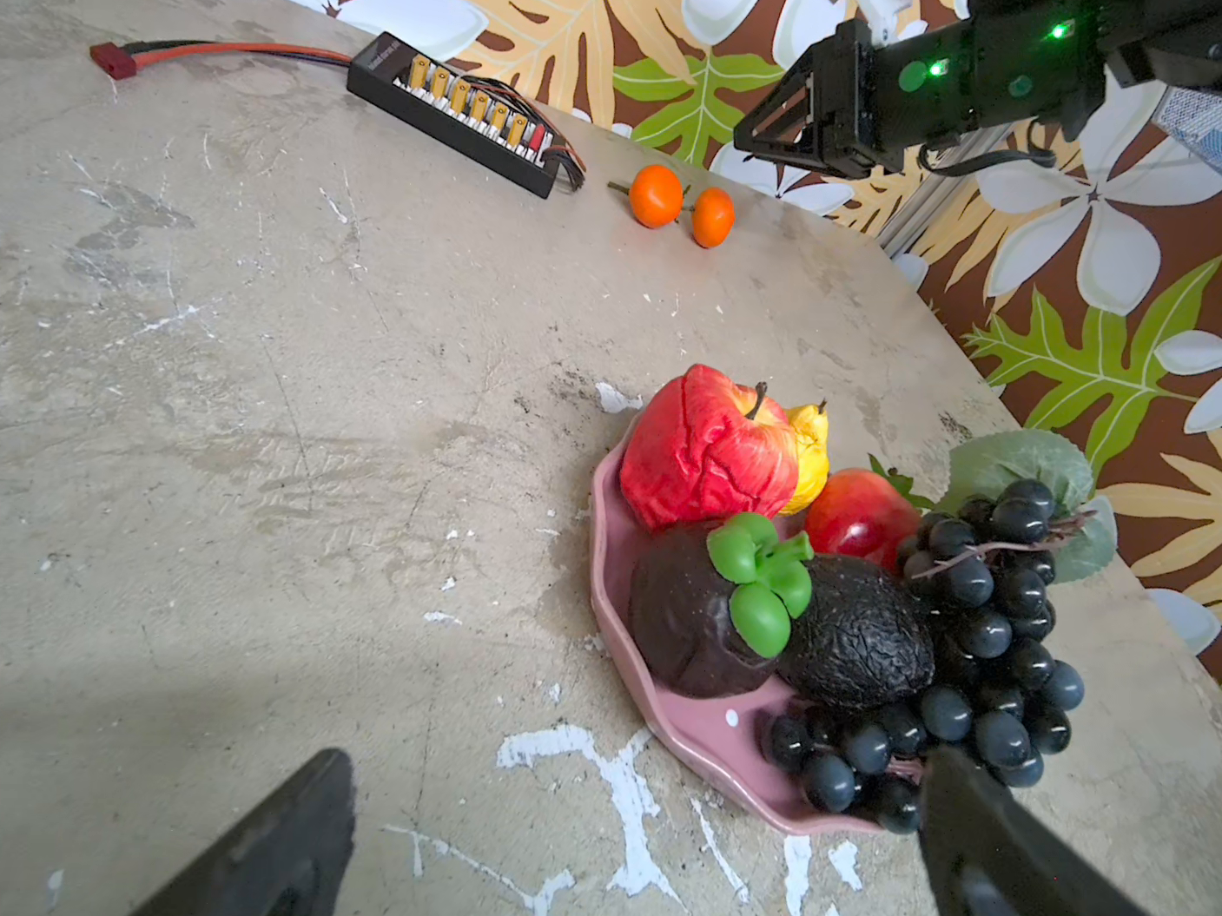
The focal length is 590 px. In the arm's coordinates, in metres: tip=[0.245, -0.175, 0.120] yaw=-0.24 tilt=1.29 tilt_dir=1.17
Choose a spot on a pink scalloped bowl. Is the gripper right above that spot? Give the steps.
Pink scalloped bowl: at (725, 755)
Spot straight below the gripper: (447, 907)
Gap right in the picture ≈ 0.093 m
Gap up in the picture ≈ 0.050 m
Picture right, in the arm's axes = (cos(yaw), sin(yaw)) = (cos(-0.24), sin(-0.24)) = (0.971, -0.238)
Picture up, in the arm's axes = (-sin(yaw), cos(yaw)) = (0.238, 0.971)
Move = gap right · picture right + gap up · picture up = 0.093 · (0.971, -0.238) + 0.050 · (0.238, 0.971) = (0.102, 0.026) m
Goal = tip + move = (0.245, -0.175) + (0.102, 0.026) = (0.347, -0.149) m
Distance to move = √(0.102² + 0.026²) = 0.105 m
Lined up (within 0.02 m)? 0.105 ≥ 0.02, so no
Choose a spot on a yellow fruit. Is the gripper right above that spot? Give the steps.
Yellow fruit: at (812, 423)
Spot straight below the gripper: (447, 907)
Gap right in the picture ≈ 0.116 m
Gap up in the picture ≈ 0.176 m
Picture right, in the arm's axes = (cos(yaw), sin(yaw)) = (cos(-0.24), sin(-0.24)) = (0.971, -0.238)
Picture up, in the arm's axes = (-sin(yaw), cos(yaw)) = (0.238, 0.971)
Move = gap right · picture right + gap up · picture up = 0.116 · (0.971, -0.238) + 0.176 · (0.238, 0.971) = (0.155, 0.143) m
Goal = tip + move = (0.245, -0.175) + (0.155, 0.143) = (0.400, -0.032) m
Distance to move = √(0.155² + 0.143²) = 0.211 m
Lined up (within 0.02 m)? 0.211 ≥ 0.02, so no
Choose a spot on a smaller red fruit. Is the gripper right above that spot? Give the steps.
Smaller red fruit: at (859, 520)
Spot straight below the gripper: (447, 907)
Gap right in the picture ≈ 0.155 m
Gap up in the picture ≈ 0.149 m
Picture right, in the arm's axes = (cos(yaw), sin(yaw)) = (cos(-0.24), sin(-0.24)) = (0.971, -0.238)
Picture up, in the arm's axes = (-sin(yaw), cos(yaw)) = (0.238, 0.971)
Move = gap right · picture right + gap up · picture up = 0.155 · (0.971, -0.238) + 0.149 · (0.238, 0.971) = (0.186, 0.108) m
Goal = tip + move = (0.245, -0.175) + (0.186, 0.108) = (0.431, -0.067) m
Distance to move = √(0.186² + 0.108²) = 0.215 m
Lined up (within 0.02 m)? 0.215 ≥ 0.02, so no
